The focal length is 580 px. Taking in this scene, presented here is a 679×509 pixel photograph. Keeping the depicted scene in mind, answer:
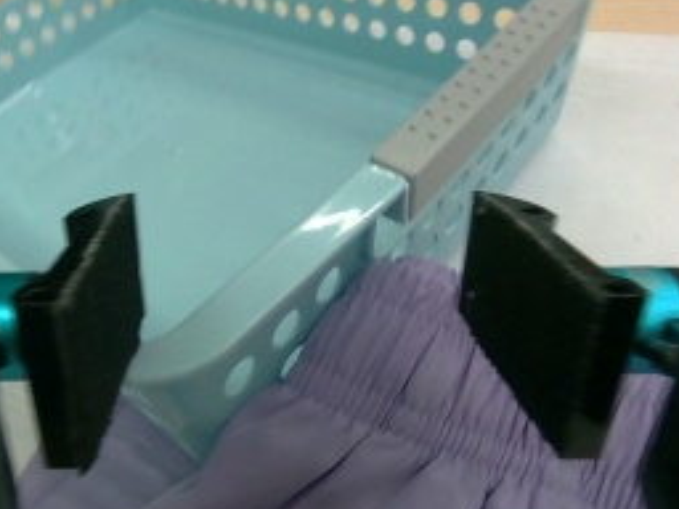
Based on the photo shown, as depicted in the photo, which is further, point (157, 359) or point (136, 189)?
point (136, 189)

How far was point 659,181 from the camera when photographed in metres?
0.224

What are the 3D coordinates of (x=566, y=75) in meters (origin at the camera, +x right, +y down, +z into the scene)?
(0.081, -0.065, 0.224)

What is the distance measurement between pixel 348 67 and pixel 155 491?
0.222 metres

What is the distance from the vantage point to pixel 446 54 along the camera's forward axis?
26.7cm

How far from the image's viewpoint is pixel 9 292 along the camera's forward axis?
7.7cm

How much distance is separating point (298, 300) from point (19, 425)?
0.373 feet

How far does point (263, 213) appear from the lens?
23.4 cm

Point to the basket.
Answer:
[200,149]

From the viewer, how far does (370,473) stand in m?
0.129

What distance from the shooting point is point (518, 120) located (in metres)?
0.199

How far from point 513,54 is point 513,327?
0.104 metres

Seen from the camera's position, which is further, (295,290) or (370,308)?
(370,308)

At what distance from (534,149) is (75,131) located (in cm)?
22.0

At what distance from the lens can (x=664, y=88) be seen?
0.854 feet

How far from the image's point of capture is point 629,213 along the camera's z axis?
21.5 centimetres

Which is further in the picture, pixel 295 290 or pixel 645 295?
pixel 295 290

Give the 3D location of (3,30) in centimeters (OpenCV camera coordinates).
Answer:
(-19.0, -12.8, 30.5)

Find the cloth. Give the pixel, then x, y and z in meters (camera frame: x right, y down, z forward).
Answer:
[385, 478], at (0.010, 0.050, 0.129)
